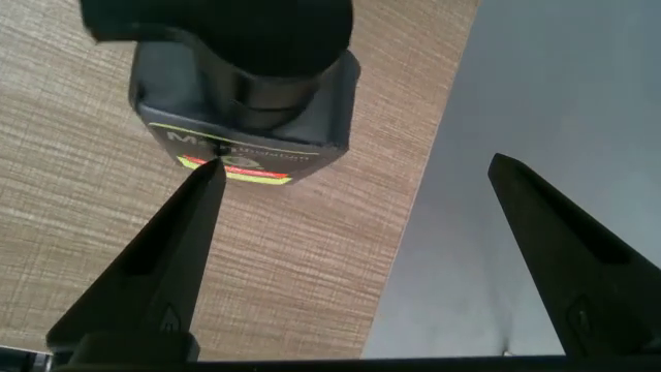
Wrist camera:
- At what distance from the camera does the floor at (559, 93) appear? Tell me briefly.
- I'd say 1190 mm.
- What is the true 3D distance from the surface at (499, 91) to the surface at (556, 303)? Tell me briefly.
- ~1190 mm
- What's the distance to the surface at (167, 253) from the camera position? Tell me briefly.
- That's 80 mm.
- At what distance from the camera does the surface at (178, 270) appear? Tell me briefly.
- It's roughly 81 mm from the lens.
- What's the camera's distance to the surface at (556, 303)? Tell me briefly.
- 89 mm.
